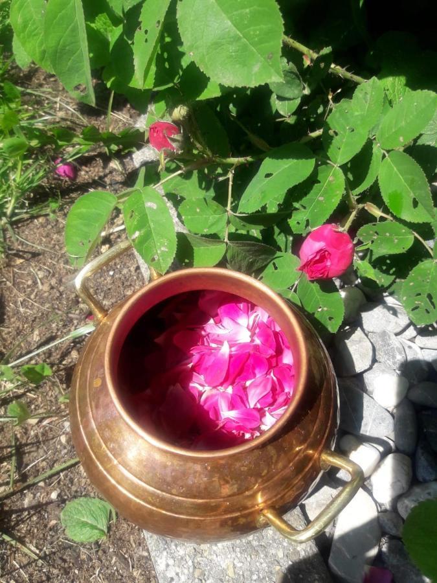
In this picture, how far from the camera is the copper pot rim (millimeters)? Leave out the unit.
547
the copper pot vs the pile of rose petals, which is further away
pile of rose petals
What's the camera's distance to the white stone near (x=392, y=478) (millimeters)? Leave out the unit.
735
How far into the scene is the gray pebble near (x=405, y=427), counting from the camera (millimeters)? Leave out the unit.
761
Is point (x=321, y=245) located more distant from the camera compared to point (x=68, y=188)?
no
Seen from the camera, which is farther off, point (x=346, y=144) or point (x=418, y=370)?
point (x=418, y=370)
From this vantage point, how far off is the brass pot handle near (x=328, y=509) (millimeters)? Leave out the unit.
542
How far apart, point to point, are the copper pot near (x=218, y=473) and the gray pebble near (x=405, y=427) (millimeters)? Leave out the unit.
277
